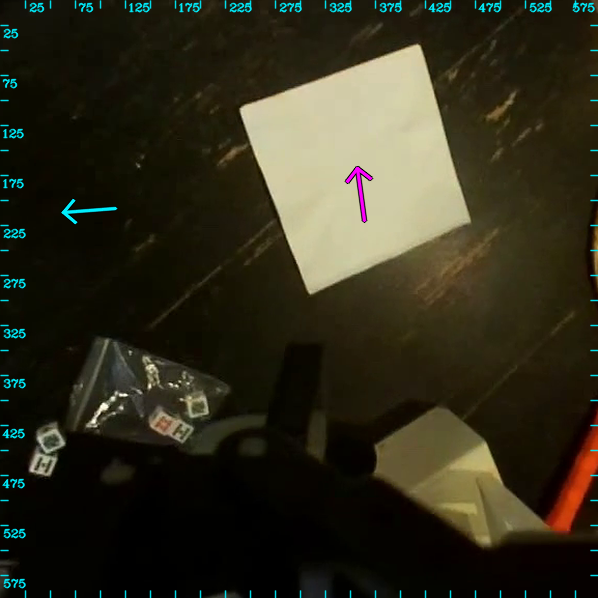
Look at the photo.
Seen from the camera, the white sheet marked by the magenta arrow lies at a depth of six hundred sixty-two millimetres.
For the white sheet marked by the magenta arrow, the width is one hundred sixty-eight millimetres.
